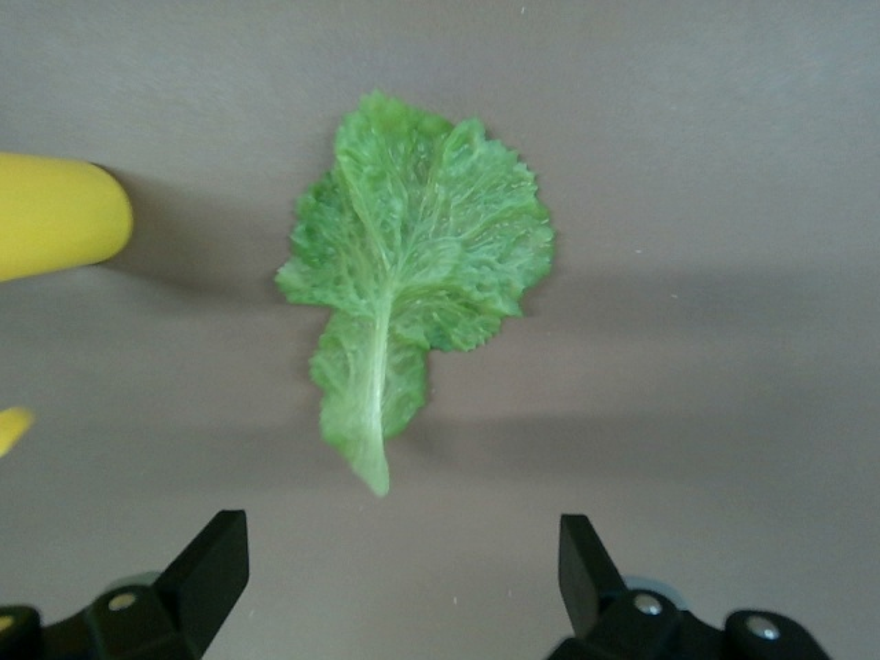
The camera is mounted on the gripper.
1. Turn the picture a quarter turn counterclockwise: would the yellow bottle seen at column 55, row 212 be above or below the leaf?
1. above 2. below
2
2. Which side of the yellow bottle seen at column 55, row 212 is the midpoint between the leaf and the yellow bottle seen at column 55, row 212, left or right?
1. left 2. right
2
